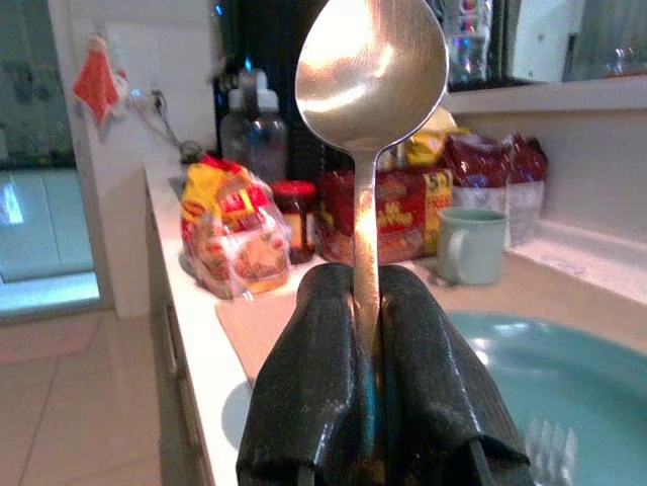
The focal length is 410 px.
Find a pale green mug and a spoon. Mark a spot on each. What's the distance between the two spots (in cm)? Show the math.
Pale green mug: at (472, 232), depth ≈ 45.3 cm
Spoon: at (371, 70), depth ≈ 13.2 cm
Difference across the image ≈ 15.1 cm
Depth difference = 45.3 − 13.2 = 32.1 cm
Total distance = √(difference across the image² + depth difference²) = √(15.1² + 32.1²) = 35.5 cm
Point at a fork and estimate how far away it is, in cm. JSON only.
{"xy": [551, 448], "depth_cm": 22.9}
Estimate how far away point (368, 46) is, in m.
0.13
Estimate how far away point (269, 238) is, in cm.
44.8
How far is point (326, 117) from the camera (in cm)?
13.0
